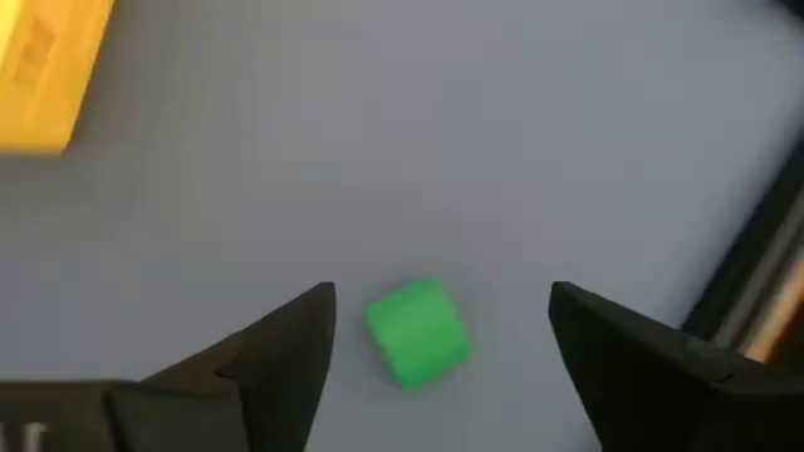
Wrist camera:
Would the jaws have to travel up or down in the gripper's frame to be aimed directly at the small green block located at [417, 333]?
down

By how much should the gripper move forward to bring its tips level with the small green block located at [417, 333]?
2.7 centimeters

